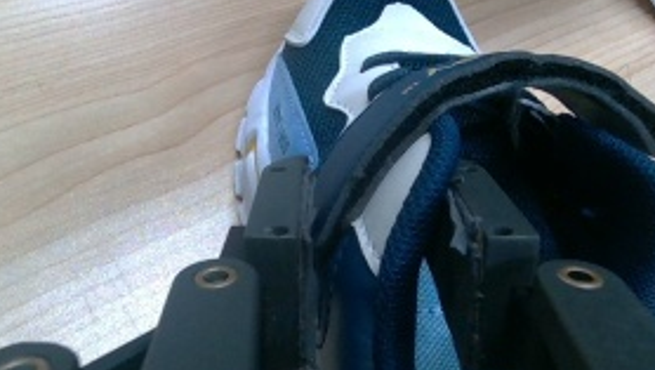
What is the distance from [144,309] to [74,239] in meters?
0.032

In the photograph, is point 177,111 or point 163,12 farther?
point 163,12

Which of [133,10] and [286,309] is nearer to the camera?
[286,309]

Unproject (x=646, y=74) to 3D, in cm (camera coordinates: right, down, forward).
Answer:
(17.5, -6.1, 27.8)

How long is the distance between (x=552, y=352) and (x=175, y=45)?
0.600 ft

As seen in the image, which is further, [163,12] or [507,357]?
[163,12]

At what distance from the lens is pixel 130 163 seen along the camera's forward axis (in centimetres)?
17.4

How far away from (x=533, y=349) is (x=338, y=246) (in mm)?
38

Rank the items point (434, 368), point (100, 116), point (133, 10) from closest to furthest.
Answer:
point (434, 368) → point (100, 116) → point (133, 10)

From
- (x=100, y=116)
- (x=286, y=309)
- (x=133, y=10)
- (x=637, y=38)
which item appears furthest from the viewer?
(x=637, y=38)

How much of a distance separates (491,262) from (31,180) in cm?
14.8

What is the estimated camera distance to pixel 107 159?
17.3 cm

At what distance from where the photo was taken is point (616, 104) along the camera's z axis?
0.098 m

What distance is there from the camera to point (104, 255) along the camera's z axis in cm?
15.7

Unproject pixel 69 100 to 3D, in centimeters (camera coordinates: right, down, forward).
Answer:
(-9.1, -3.0, 18.1)

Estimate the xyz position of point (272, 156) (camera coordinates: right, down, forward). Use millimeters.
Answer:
(-16, -8, 150)

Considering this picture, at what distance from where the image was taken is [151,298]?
0.154 metres

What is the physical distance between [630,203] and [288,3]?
0.179 m

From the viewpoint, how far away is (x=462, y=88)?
0.100 metres

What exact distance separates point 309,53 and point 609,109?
90 millimetres

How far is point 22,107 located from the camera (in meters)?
0.175

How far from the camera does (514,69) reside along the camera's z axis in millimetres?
100

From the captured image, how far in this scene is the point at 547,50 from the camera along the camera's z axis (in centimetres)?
26.6
